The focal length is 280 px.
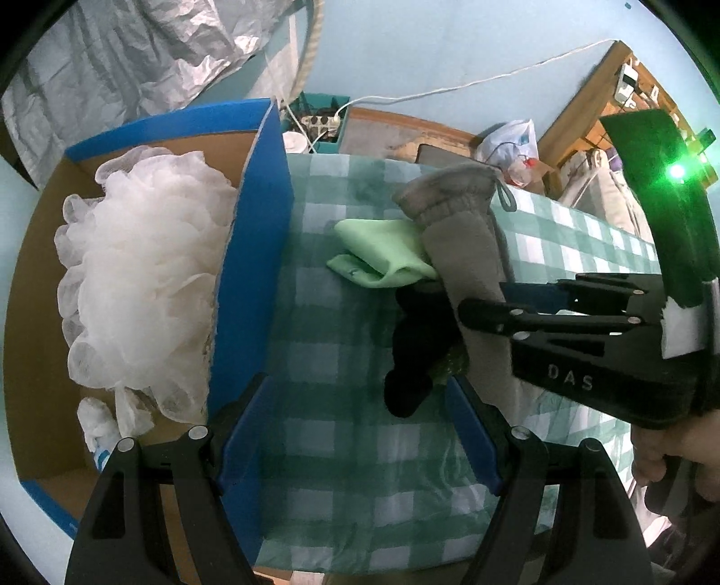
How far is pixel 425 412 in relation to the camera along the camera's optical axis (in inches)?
7.73

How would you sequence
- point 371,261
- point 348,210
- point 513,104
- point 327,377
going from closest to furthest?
point 371,261, point 327,377, point 348,210, point 513,104

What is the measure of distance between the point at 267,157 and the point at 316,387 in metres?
0.156

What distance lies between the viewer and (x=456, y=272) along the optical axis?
0.154m

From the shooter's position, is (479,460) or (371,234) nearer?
(479,460)

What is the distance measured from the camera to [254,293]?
142 millimetres

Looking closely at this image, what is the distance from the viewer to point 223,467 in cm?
6.1

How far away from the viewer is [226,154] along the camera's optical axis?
156 millimetres

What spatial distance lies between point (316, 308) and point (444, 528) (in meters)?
0.224

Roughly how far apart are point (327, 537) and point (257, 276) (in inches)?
8.30

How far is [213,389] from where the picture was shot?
0.088 m

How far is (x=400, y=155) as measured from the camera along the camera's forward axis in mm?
1090

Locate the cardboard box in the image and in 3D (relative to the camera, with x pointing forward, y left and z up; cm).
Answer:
[257,252], at (13.7, 5.3, 2.7)

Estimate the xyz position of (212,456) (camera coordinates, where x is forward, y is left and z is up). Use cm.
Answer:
(6.5, 4.4, -4.6)

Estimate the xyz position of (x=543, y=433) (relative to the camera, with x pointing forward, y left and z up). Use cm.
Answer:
(19.8, -17.9, -12.6)

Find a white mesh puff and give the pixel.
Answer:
(140, 279)

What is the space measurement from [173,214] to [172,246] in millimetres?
17

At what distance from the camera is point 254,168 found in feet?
0.364
